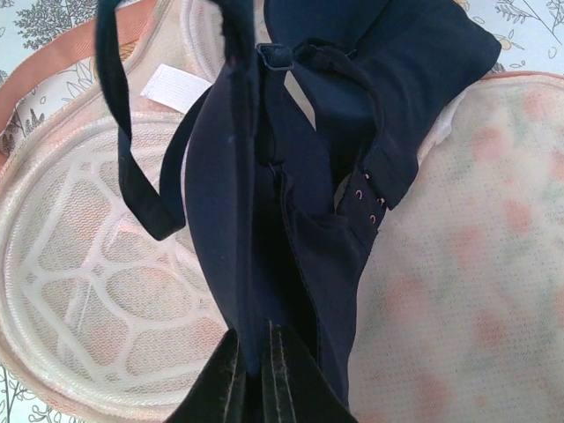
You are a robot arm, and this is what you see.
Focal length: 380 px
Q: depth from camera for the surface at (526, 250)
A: I'd estimate 22.9 cm.
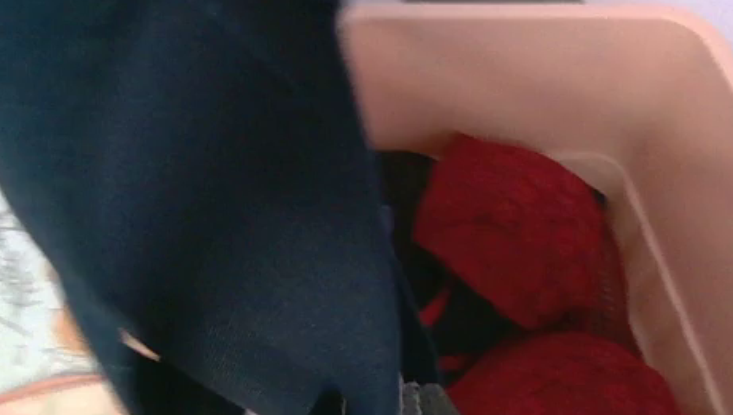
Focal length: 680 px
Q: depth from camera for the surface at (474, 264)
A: I'd estimate 32.7 cm.
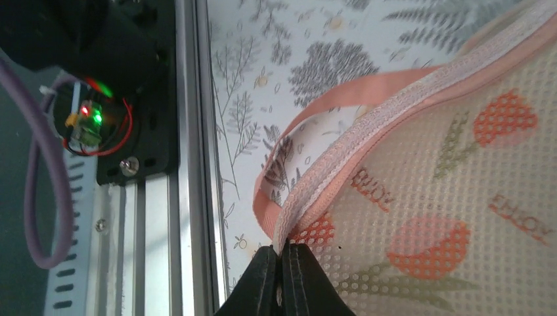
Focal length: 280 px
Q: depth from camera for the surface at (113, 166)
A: I'd estimate 22.3 cm.
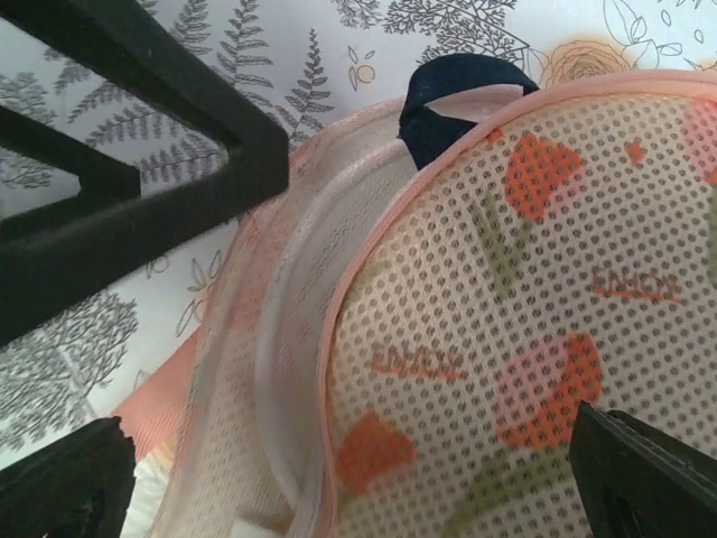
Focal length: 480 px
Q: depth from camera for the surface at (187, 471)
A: I'd estimate 14.9 cm.
